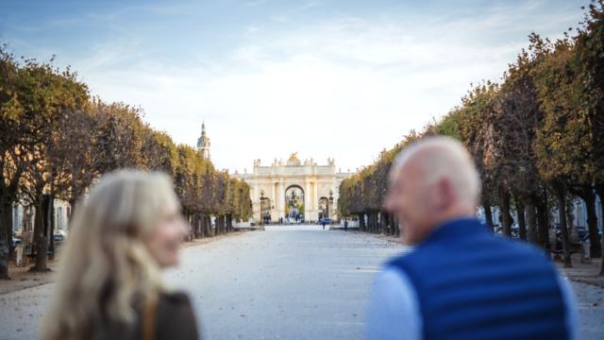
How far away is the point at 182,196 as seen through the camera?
61688mm

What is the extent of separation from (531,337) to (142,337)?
1.29m

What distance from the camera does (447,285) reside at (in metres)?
2.76

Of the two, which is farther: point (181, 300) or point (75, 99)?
point (75, 99)

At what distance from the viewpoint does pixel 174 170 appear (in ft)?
192

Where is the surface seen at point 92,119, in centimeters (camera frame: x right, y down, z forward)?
(-855, -206, 3484)

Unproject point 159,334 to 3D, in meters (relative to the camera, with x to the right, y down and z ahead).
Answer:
(-0.43, 0.50, 2.58)

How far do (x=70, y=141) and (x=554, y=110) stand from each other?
16530mm

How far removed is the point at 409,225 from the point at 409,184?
0.15 m

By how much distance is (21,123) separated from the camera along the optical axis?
2747cm

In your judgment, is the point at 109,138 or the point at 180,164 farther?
the point at 180,164

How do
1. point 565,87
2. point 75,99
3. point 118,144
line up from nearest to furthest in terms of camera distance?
1. point 565,87
2. point 75,99
3. point 118,144

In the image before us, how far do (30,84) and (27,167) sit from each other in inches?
135

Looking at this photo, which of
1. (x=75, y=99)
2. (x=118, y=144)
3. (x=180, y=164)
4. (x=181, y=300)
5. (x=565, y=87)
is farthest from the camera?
(x=180, y=164)

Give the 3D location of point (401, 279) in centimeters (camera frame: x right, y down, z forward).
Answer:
(32, 35, 274)

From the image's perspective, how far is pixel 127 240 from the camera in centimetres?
269

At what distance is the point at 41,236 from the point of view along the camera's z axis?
94.2 feet

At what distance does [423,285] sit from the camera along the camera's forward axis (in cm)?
273

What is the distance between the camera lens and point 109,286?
2656mm

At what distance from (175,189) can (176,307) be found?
58576 mm

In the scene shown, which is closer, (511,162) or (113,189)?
(113,189)

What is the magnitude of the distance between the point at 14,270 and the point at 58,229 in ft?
138

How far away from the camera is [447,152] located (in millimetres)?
2988
